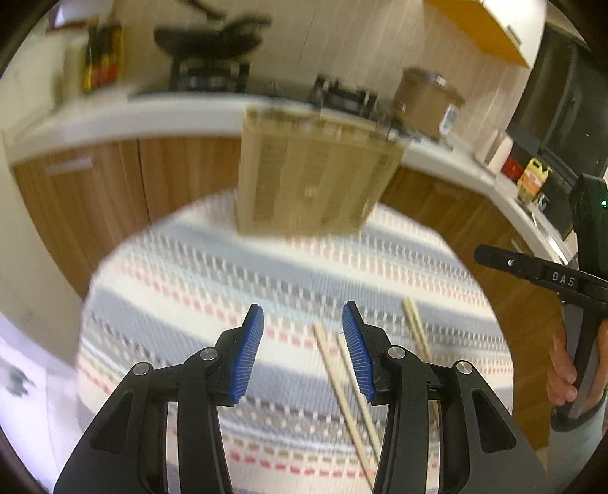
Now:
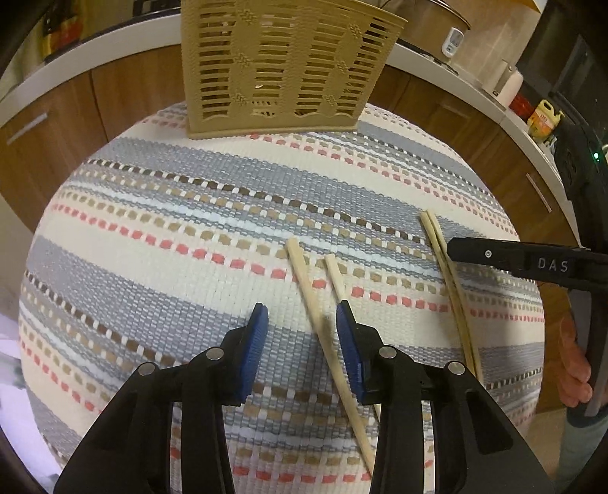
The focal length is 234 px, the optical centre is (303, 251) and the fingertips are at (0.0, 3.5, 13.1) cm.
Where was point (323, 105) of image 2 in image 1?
[339, 216]
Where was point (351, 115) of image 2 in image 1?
[358, 220]
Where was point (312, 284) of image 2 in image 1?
[329, 352]
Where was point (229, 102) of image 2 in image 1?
[273, 213]
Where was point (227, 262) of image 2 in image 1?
[277, 335]
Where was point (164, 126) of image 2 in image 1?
[216, 217]
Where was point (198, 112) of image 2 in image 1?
[249, 218]
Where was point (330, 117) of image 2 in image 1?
[344, 222]
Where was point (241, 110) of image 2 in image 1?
[281, 218]
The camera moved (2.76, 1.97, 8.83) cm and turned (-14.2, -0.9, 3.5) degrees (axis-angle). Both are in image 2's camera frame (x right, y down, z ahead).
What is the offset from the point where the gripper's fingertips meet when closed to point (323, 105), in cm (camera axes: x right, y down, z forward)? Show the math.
Same point in image 1: (339, 216)
Lens distortion: too large to triangulate
Depth ≈ 19.1 cm
Right of the camera ≈ 1.9 cm
Down from the camera ≈ -14.0 cm
Offset = (right, down, depth) - fingertips = (1.9, -14.0, 19.1) - (0.0, 3.5, 13.1) = (1.9, -17.5, 6.0) cm
Is that point where the fingertips would close? no
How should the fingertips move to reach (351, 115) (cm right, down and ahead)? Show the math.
Same point in image 1: (358, 220)
Lens distortion: too large to triangulate
Depth ≈ 21.6 cm
Right of the camera ≈ 5.1 cm
Down from the camera ≈ -14.5 cm
Offset = (right, down, depth) - fingertips = (5.1, -14.5, 21.6) - (0.0, 3.5, 13.1) = (5.1, -18.0, 8.5) cm
Is that point where the fingertips would close? no
